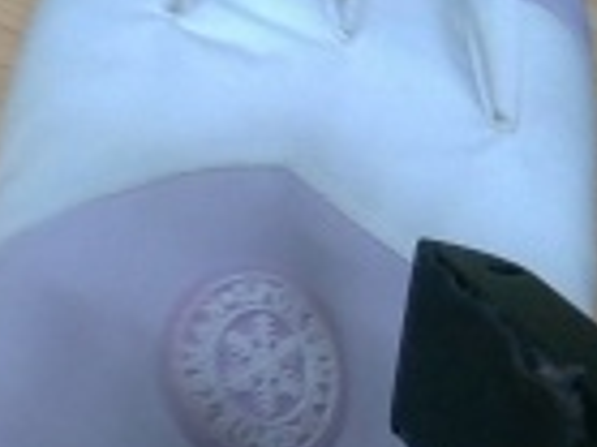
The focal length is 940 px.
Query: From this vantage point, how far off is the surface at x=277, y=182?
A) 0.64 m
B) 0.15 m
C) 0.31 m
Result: B
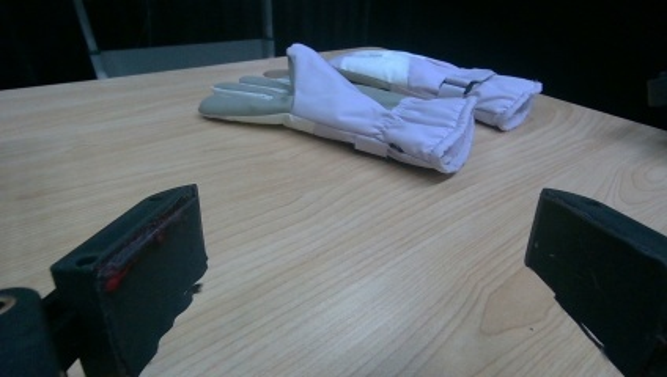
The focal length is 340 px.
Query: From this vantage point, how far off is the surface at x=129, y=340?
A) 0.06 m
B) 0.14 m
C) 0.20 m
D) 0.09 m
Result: A
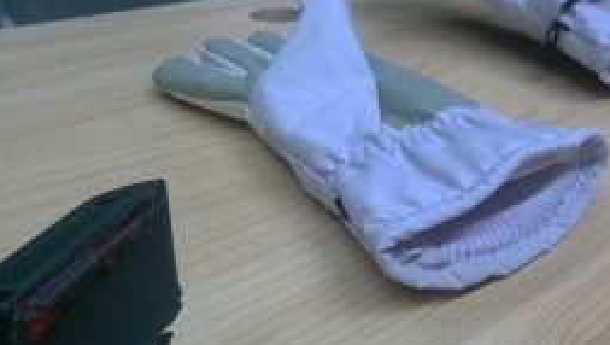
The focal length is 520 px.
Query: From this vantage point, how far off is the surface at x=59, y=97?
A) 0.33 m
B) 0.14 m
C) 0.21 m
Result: A
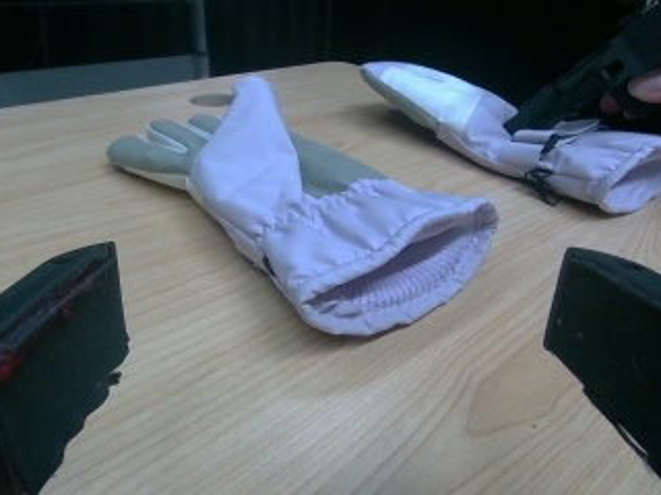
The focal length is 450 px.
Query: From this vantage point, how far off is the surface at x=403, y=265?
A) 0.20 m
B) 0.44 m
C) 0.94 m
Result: A
